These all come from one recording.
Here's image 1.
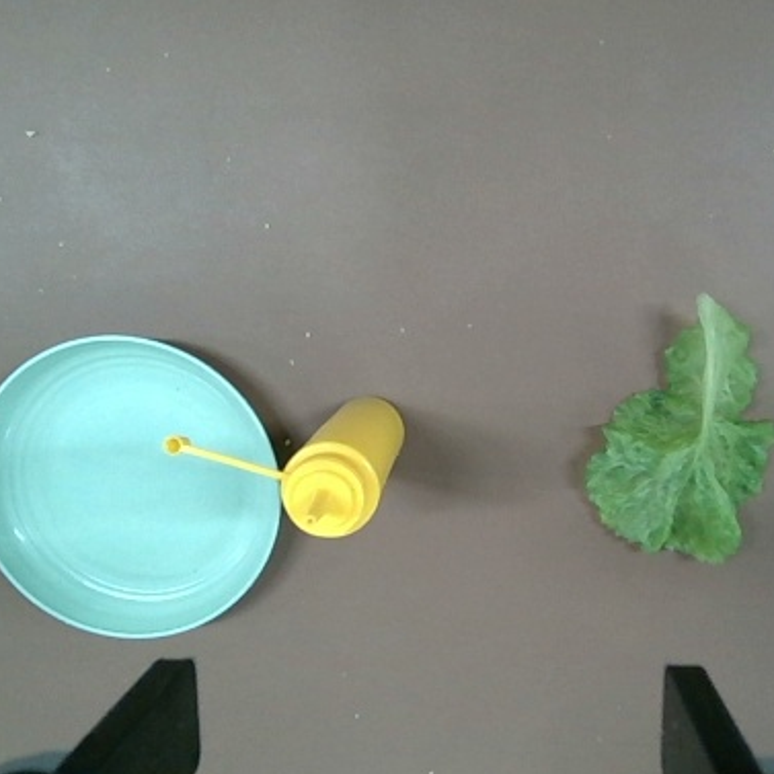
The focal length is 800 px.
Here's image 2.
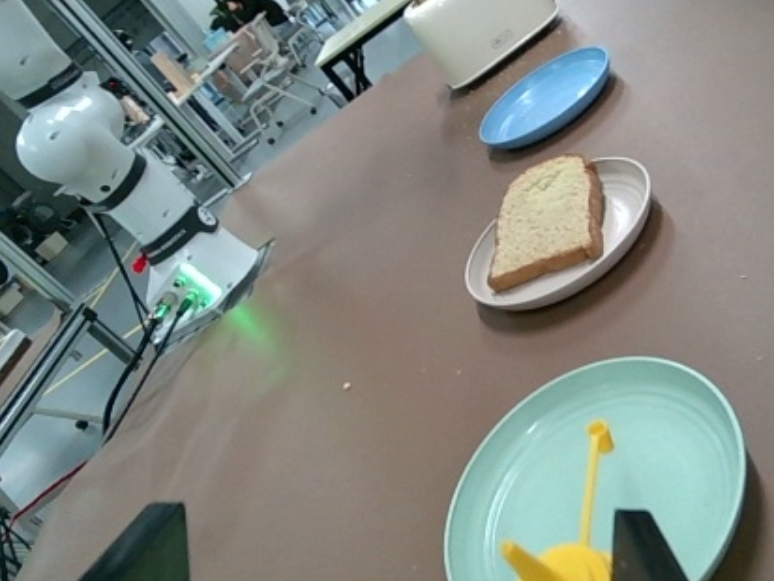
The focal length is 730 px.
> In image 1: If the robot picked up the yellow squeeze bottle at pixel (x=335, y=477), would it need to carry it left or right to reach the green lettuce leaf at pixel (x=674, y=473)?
Right
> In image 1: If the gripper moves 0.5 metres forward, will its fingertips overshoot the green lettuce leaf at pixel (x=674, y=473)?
Yes
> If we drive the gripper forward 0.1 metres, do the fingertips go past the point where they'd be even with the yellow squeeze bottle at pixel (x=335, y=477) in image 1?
No
